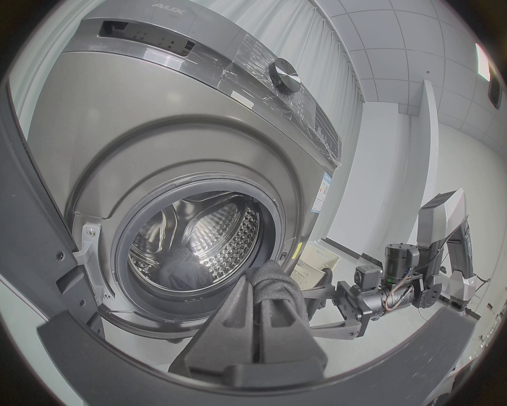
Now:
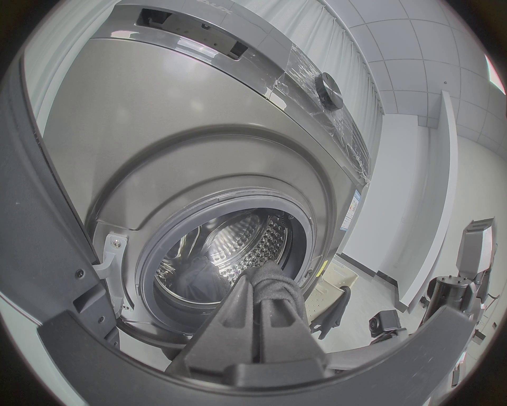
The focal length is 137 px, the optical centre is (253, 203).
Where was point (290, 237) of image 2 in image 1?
[262, 221]
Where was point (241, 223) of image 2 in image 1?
[220, 212]
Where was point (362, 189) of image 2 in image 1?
[333, 172]
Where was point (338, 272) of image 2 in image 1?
[321, 256]
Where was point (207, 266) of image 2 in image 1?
[187, 256]
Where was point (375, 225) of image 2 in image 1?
[357, 210]
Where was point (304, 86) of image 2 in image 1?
[254, 73]
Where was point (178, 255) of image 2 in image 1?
[159, 249]
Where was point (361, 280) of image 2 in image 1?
[346, 262]
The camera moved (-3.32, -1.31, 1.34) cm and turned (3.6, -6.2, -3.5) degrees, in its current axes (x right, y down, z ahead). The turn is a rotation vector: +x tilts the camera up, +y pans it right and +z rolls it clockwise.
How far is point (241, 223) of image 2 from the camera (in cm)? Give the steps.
Match in image 1: (220, 212)
Lens distortion: small
With the camera's turn undone = (220, 212) rotated by (-3.6, 6.2, 3.5) degrees = (234, 219)
Parallax in x = 234 − 241 = -7 px, too small to triangulate
Depth ≈ 51.9 cm
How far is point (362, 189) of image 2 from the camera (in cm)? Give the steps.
Match in image 1: (333, 172)
Lens distortion: too large to triangulate
Depth ≈ 32.2 cm
